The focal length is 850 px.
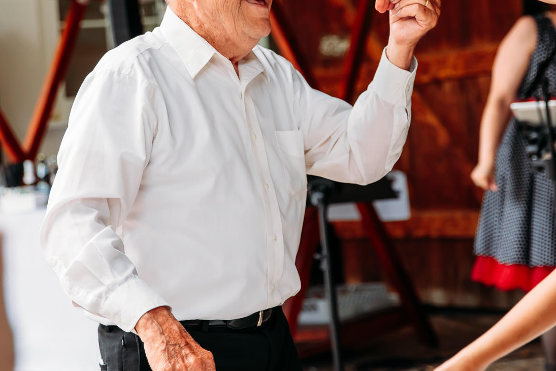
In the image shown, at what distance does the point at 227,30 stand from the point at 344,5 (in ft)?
13.0

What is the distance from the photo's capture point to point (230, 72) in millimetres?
1805

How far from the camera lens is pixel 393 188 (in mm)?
4002

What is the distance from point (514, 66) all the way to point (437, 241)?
2.18 metres

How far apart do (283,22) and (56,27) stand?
3.95 meters

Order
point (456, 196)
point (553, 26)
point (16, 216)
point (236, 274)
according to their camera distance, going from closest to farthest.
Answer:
point (236, 274) < point (553, 26) < point (16, 216) < point (456, 196)

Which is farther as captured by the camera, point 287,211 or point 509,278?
point 509,278

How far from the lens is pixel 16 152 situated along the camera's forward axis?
4.89 meters

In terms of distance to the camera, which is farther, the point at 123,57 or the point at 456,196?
the point at 456,196

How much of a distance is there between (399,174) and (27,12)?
14.2ft

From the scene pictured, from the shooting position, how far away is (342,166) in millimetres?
1920

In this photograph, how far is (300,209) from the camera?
1867 millimetres

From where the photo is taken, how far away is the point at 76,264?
1492 millimetres

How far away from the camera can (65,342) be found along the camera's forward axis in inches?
162

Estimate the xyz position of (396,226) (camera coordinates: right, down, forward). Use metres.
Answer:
(0.75, 0.26, 5.43)

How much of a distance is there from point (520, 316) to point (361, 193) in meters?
2.61

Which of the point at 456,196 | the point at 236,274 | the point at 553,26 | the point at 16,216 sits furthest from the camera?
the point at 456,196

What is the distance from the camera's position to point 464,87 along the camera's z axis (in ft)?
16.4

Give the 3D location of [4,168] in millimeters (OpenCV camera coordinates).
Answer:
(-1453, -91, 4599)

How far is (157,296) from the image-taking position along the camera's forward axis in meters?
1.47

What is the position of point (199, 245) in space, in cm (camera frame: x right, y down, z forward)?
(-15, 11, 167)

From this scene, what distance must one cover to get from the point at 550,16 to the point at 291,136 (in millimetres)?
1846

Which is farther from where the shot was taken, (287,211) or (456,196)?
(456,196)
